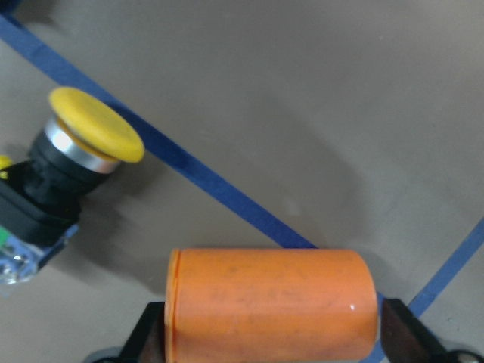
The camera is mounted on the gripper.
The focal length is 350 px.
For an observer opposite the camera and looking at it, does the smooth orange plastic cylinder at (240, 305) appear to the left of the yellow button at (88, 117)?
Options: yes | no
yes
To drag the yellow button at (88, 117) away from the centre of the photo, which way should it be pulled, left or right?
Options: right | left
left
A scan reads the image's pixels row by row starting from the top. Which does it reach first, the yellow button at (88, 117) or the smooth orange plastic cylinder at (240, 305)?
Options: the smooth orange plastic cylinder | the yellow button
the yellow button
